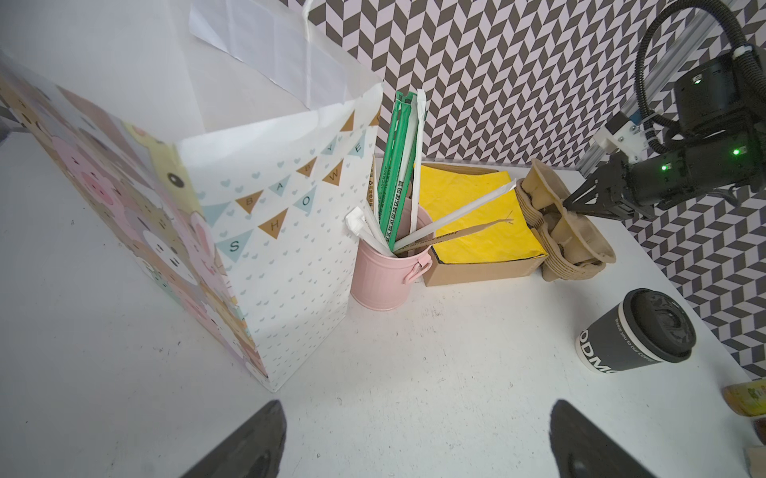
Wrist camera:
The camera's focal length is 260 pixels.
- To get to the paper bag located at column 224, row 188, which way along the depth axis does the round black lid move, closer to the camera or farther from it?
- closer
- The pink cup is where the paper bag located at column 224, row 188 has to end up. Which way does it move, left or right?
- right
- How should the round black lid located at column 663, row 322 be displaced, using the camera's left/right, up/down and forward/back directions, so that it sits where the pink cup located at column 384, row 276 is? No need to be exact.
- left by 34 cm, up by 5 cm, back by 1 cm
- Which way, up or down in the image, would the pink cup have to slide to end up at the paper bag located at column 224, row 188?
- up
